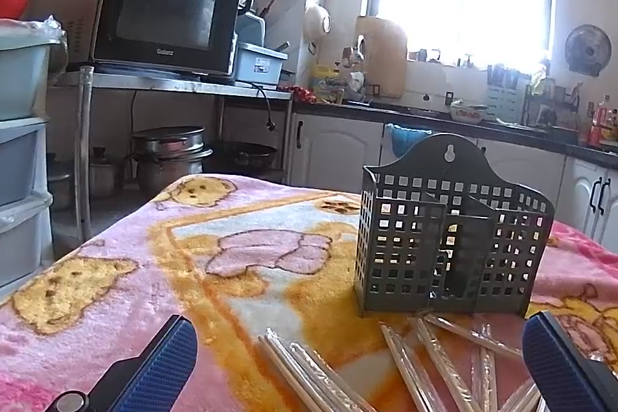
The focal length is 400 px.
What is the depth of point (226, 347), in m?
0.272
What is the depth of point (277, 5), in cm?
189.7
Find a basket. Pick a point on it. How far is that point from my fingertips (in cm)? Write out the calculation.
Where the fingertips would meet: at (353, 318), depth ≈ 13.1 cm
Basket: at (449, 237), depth ≈ 37.0 cm
Ahead = object depth - fingertip depth = 37.0 - 13.1 = 23.9 cm
Right of the fingertips ≈ 9.1 cm
Down from the fingertips ≈ -1.3 cm
Total distance = sqrt(ahead^2 + right^2 + down^2) = sqrt(23.9^2 + 9.1^2 + (-1.3)^2) = 25.6 cm
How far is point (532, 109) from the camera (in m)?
1.958
